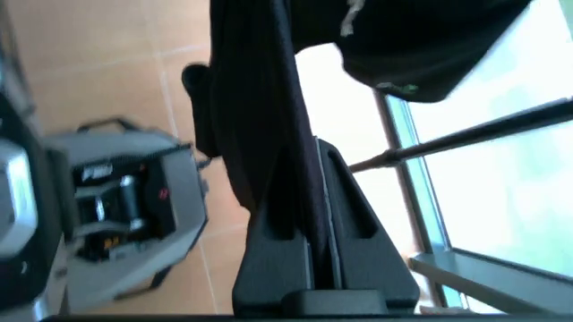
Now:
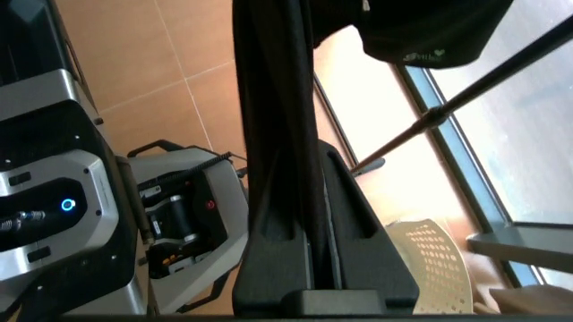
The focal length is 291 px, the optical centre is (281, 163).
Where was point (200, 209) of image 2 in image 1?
[151, 196]
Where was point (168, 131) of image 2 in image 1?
[130, 106]
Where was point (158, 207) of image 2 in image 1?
[105, 190]
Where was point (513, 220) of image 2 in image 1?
[452, 246]
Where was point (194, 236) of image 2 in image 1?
[141, 223]
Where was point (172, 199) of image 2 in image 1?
[122, 182]
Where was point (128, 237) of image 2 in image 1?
[46, 244]
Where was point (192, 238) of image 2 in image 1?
[139, 225]
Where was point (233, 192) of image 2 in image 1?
[188, 184]
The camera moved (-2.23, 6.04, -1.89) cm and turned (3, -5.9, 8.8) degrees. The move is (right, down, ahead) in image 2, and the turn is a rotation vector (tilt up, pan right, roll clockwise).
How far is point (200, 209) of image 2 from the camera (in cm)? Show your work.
Match in image 1: (151, 196)
Lens distortion: small
Without the rotation = (151, 196) rotated by (-3, 5.9, -8.8) degrees = (192, 227)
Parallax in y = 227 - 209 = 18 px
Pixels from centre = 227 - 163 = 64 px
Depth = (focal length * move down - pixels from centre * move ahead) / parallax = (291 * 6.04 - 64 * (-1.89)) / 18 = (1757.64 - (-120.96)) / 18 = 1878.6 / 18 = 104.4 cm
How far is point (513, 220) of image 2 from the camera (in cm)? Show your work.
Match in image 1: (452, 246)
Lens distortion: too large to triangulate
Estimated depth ~ 116.9 cm
